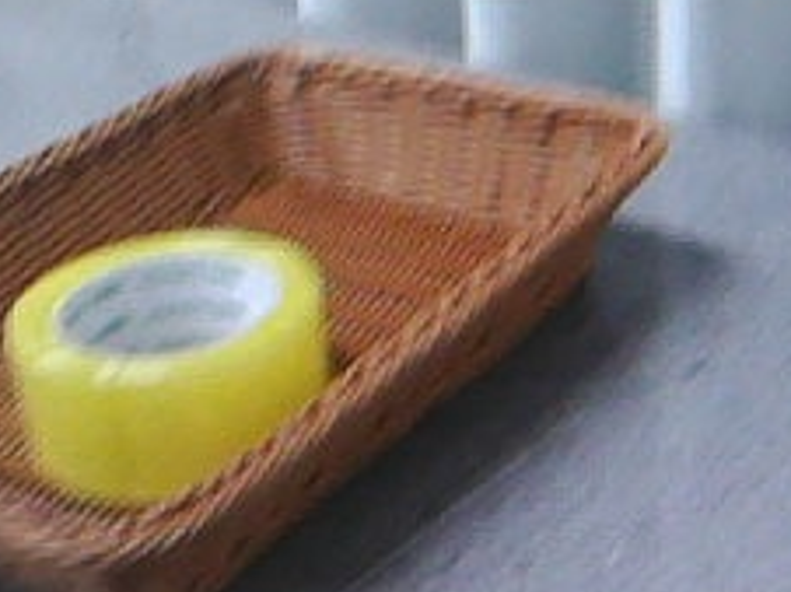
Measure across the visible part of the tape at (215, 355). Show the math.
Actual span ≈ 10.9 cm
Opposite edges: (17, 402), (323, 325)
Apparent span = √((323 − 17)² + (402 − 325)²) = 316 px
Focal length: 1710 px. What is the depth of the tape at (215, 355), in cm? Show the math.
Depth = focal length × actual span ÷ apparent span = 1710 × 10.9 ÷ 316 = 59.0 cm
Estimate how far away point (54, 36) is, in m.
1.065
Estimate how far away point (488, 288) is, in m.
0.621
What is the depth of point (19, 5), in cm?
111.4
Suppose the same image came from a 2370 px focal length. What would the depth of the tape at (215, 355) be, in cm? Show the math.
Depth = focal length × actual span ÷ apparent span = 2370 × 10.9 ÷ 316 = 81.8 cm
